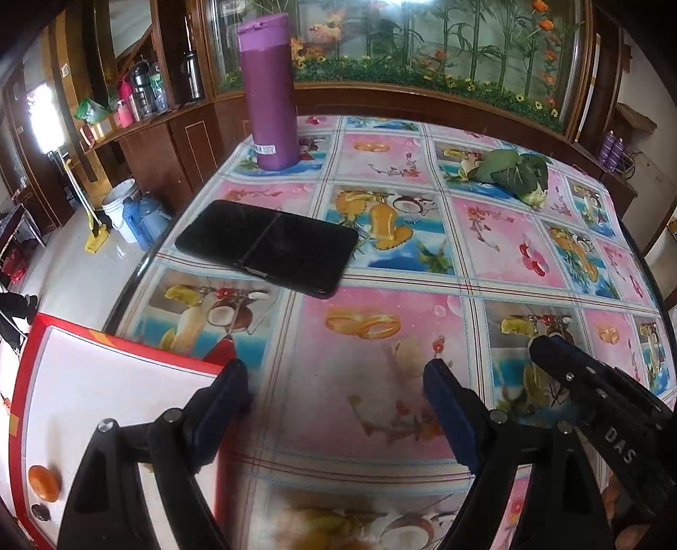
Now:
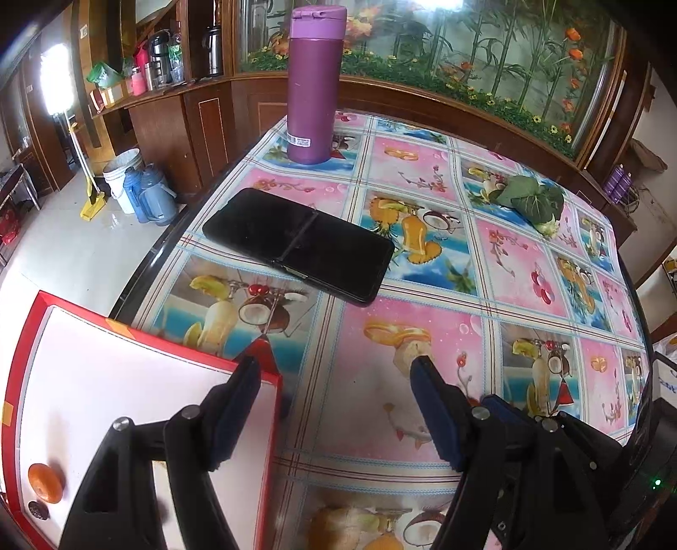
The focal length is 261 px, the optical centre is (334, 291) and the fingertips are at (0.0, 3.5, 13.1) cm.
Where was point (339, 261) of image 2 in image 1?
[299, 256]
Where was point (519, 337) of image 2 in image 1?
[509, 314]
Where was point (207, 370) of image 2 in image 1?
[179, 371]
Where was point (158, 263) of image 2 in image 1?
[138, 279]
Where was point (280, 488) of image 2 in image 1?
[243, 486]
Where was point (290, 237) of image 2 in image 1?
[251, 240]
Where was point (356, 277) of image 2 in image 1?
[316, 269]
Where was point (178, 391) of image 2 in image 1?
[153, 392]
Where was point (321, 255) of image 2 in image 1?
[281, 253]
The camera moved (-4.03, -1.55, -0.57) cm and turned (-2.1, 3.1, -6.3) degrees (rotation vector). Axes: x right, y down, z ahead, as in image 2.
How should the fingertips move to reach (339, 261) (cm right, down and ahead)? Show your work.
Match in image 1: (299, 256)
Lens distortion: small
Without the rotation = (299, 256) rotated by (2.1, -3.1, 6.3) degrees = (289, 241)
Parallax in x = 289 - 339 = -50 px
Pixels from centre = 289 - 334 = -45 px
Depth = (focal length * move right - pixels from centre * move ahead) / parallax = (261 * (-4.03) - (-45) * (-0.57)) / (-50) = (-1051.83 - 25.65) / (-50) = -1077.48 / (-50) = 21.5 cm
Right of the camera = (x - centre x) * depth / focal length = (339 - 334) * 21.5 / 261 = 0.4 cm
Down from the camera = (y - centre y) * depth / focal length = (261 - 291) * 21.5 / 261 = -2.5 cm
From the fingertips = (right, down, depth) - fingertips = (0.4, -2.5, 21.5) - (0.0, 3.5, 13.1) = (0.4, -6.0, 8.4) cm
Is that point where the fingertips would close? no
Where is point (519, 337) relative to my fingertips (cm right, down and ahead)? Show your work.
Match in image 1: (509, 314)
Lens distortion: too large to triangulate
Depth by eye: about 20.0 cm
Right of the camera: about 17.7 cm
Down from the camera: about 4.4 cm
From the fingertips = (right, down, depth) - fingertips = (17.7, 4.4, 20.0) - (0.0, 3.5, 13.1) = (17.7, 0.9, 6.9) cm
Is that point where the fingertips would close? no
